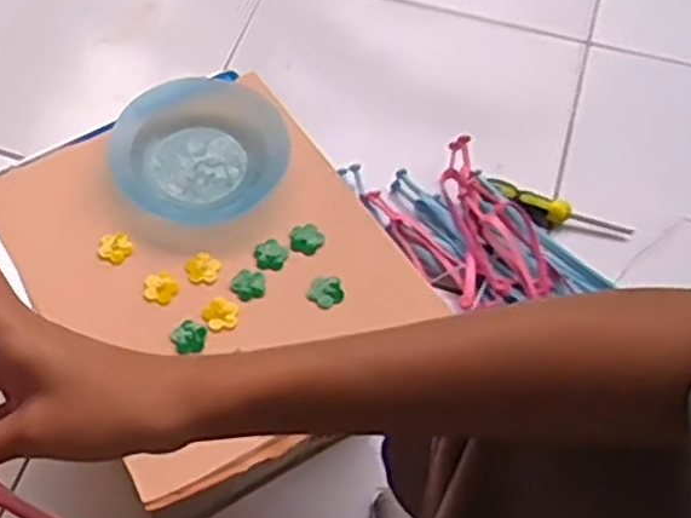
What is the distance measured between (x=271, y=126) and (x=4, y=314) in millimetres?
337

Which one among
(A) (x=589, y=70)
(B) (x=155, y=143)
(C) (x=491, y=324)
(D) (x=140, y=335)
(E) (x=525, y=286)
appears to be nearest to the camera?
(C) (x=491, y=324)

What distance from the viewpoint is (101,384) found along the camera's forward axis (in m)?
0.302

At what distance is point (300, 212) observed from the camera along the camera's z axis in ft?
1.922

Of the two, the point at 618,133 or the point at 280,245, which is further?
the point at 618,133

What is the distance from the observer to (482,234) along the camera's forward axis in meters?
0.863

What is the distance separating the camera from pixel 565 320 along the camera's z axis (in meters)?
0.336

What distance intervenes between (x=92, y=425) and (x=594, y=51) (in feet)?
2.882

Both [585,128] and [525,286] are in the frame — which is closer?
[525,286]

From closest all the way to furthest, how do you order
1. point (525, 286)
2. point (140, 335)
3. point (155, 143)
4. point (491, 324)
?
point (491, 324) → point (140, 335) → point (155, 143) → point (525, 286)

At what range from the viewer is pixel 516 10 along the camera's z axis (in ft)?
5.284

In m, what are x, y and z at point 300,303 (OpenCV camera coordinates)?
(-0.032, 0.030, 0.559)

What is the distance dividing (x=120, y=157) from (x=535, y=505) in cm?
34.6

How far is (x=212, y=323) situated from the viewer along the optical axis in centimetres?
54.1

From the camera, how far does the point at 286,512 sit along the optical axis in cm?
71.0

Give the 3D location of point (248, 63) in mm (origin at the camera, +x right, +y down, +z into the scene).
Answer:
(-281, -551, 2349)

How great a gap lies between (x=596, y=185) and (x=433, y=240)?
382 mm

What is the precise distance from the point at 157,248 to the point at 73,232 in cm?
6.1

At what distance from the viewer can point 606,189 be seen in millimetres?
1150

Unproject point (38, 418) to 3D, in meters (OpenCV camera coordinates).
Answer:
(-0.116, 0.060, 0.294)

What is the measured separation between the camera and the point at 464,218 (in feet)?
2.847

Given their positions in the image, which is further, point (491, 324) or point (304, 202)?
point (304, 202)

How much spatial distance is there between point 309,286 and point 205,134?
0.483ft
